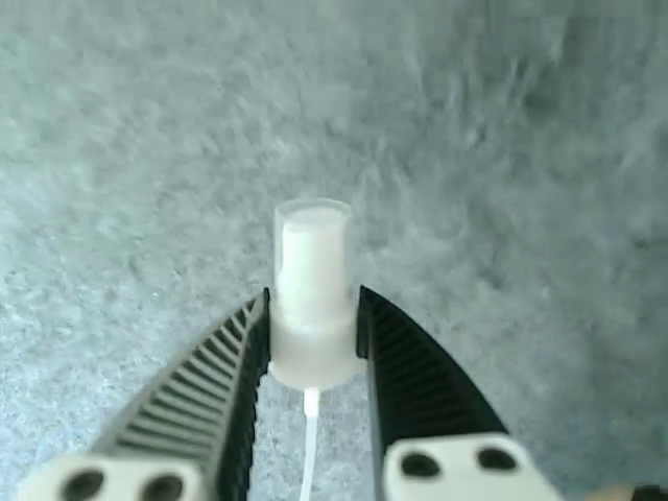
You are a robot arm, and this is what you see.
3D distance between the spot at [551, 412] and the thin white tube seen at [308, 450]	10.4cm.
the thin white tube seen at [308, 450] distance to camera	21.1cm.
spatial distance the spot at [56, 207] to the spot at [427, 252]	16.7cm.
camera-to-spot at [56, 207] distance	21.5cm.
